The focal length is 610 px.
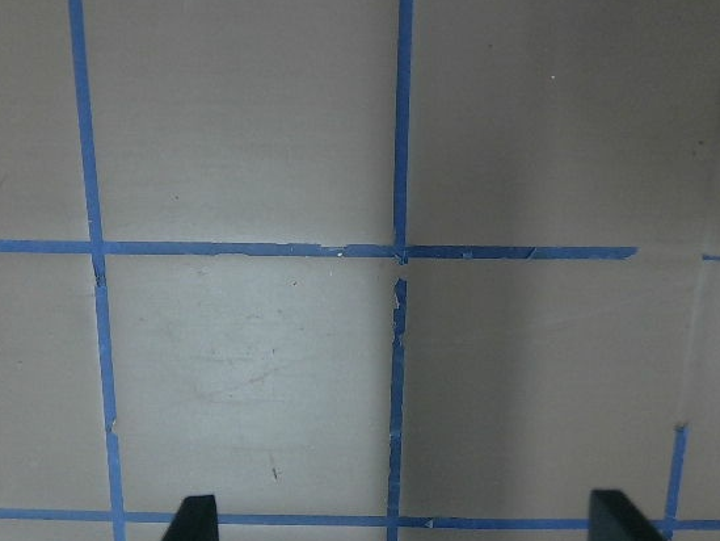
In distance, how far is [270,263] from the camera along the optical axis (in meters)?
0.480

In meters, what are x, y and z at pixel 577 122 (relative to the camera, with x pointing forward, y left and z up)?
(0.460, -0.162, 0.110)

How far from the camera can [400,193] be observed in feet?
1.542

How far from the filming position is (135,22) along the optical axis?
0.445m

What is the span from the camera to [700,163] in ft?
1.530

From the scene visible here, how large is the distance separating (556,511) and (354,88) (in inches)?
15.43

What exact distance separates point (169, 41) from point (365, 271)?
0.223 metres

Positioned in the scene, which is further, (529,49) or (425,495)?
(425,495)

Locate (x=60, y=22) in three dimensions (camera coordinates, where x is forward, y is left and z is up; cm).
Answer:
(44.5, 21.8, 18.0)

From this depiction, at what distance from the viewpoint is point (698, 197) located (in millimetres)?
471

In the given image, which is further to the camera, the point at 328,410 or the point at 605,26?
the point at 328,410

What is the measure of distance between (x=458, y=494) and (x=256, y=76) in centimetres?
37.9

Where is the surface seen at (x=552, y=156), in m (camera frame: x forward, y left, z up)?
(0.465, -0.146, 0.086)

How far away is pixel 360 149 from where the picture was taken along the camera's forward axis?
463mm

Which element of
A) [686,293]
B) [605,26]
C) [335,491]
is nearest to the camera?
[605,26]

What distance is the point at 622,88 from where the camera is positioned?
1.494 feet

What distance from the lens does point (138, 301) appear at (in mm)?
486

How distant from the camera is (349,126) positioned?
0.460 meters

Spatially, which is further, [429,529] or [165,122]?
[429,529]

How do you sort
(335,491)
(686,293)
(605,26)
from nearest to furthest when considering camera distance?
(605,26) → (686,293) → (335,491)

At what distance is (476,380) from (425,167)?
17.8 centimetres

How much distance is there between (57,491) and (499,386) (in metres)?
0.391

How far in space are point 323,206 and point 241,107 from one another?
9.5 cm
